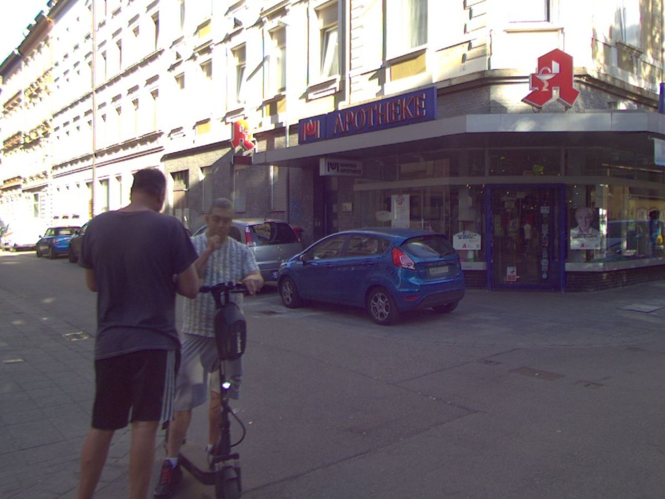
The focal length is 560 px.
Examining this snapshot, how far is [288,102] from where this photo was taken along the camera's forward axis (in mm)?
16620

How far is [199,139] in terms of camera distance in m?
21.3

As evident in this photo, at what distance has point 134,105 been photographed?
89.1 feet

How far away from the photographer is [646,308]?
959cm

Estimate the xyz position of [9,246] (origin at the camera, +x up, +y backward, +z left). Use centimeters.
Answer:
(15, -3055, 1782)

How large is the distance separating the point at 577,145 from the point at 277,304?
7132 millimetres

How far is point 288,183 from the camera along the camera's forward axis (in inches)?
647

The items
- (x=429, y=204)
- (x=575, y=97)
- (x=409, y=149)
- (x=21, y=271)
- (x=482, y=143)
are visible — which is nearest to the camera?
(x=575, y=97)

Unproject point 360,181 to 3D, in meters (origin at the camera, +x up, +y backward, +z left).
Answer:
(1.68, -14.12, -0.70)

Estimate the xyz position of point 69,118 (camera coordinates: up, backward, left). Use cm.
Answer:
(813, -3537, 1698)

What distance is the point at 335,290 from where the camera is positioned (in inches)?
377

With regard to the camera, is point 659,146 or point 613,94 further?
point 613,94

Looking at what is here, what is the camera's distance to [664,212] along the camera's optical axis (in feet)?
52.5

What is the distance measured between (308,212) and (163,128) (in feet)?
36.1

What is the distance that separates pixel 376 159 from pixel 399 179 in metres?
1.81

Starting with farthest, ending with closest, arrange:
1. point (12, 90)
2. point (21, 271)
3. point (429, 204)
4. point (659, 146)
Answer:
point (12, 90), point (21, 271), point (429, 204), point (659, 146)

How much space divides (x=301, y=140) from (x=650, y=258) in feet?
28.4

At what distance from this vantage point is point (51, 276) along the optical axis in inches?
621

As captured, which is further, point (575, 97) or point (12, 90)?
point (12, 90)

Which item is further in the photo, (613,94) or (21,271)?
(21,271)

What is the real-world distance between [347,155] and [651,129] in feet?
21.8

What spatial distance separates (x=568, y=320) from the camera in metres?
8.69

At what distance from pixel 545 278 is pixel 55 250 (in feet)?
65.1
